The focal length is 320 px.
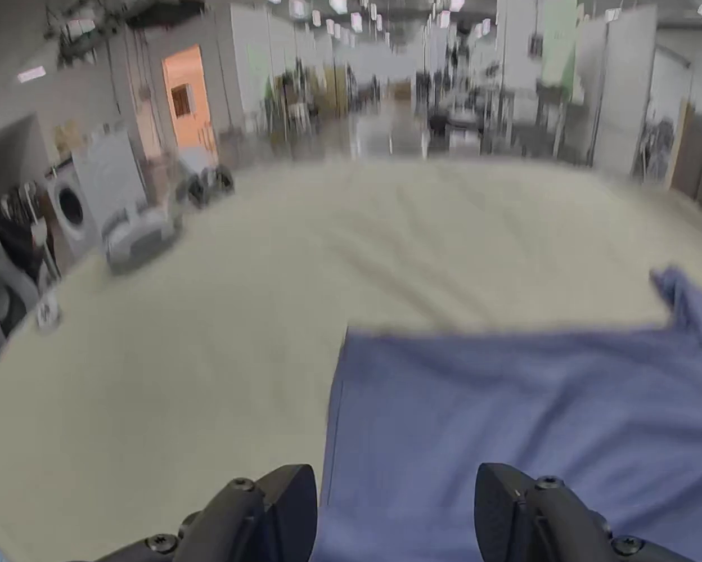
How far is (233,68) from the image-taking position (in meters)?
5.36

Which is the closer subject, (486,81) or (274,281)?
(274,281)

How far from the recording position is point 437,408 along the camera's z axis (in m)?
0.26

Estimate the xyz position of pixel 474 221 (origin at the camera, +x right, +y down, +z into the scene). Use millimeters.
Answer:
(227, -117, 562)

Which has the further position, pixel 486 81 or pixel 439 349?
pixel 486 81

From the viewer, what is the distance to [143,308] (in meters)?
0.45

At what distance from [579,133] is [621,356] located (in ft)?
12.92

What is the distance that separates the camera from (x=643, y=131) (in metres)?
1.65

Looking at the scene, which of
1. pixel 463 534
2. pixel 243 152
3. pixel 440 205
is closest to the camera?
pixel 463 534

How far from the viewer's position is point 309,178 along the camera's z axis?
0.89 m

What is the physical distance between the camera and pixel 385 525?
0.18 meters

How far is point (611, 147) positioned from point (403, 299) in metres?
3.27

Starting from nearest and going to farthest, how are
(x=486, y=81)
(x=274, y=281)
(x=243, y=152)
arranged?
(x=274, y=281) → (x=486, y=81) → (x=243, y=152)

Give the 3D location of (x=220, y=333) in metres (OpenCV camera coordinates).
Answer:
(-0.165, 0.061, 0.377)

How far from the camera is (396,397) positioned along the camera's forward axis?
272 millimetres

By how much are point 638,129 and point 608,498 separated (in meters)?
2.96

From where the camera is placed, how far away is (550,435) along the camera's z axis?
0.21m

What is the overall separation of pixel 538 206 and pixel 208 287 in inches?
26.38

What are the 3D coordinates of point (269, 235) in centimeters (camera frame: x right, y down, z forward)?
(-15.3, -8.7, 58.9)

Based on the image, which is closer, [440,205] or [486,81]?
[440,205]

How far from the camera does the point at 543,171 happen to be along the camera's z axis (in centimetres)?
86.7

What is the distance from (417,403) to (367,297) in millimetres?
163

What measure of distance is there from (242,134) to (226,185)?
615.9 centimetres
